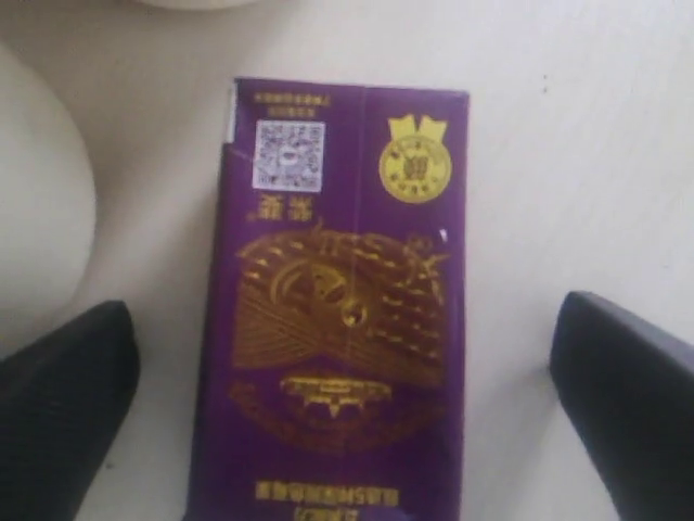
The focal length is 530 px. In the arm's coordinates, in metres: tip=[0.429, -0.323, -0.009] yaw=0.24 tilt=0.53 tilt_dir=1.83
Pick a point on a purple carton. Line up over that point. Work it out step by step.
Purple carton: pixel (342, 293)
Going straight down, the gripper lands at: (352, 378)
Gap right in the image ≈ -0.002 m
Gap up in the image ≈ 0.018 m
Image right, in the arm's axes = (cos(yaw), sin(yaw)) = (cos(0.24), sin(0.24)) = (0.971, 0.238)
Image up, in the arm's axes = (-sin(yaw), cos(yaw)) = (-0.238, 0.971)
Move = gap right × image right + gap up × image up = -0.002 × (0.971, 0.238) + 0.018 × (-0.238, 0.971) = (-0.006, 0.017) m
Target = tip + move = (0.429, -0.323) + (-0.006, 0.017) = (0.423, -0.306) m
Distance to move = √((-0.006)² + 0.017²) = 0.018 m
Lined up already (within 0.02 m)? 0.018 < 0.02, so yes
